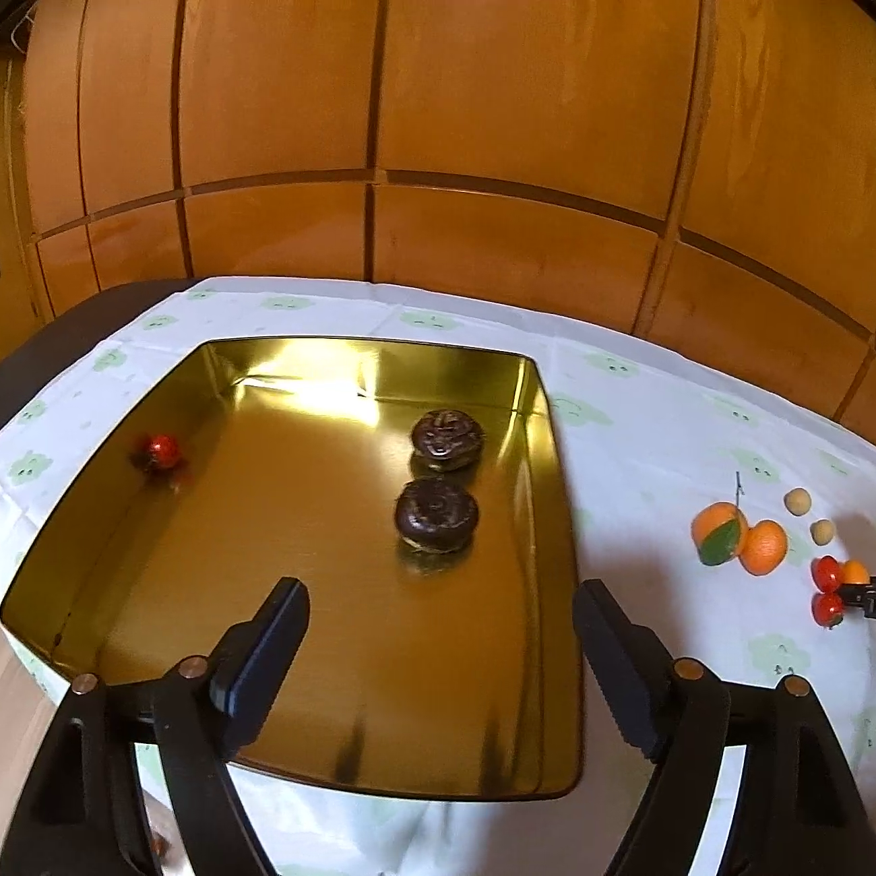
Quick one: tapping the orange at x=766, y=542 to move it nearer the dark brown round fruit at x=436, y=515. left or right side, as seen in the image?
right
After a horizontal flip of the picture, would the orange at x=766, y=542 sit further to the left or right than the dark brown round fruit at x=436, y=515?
left
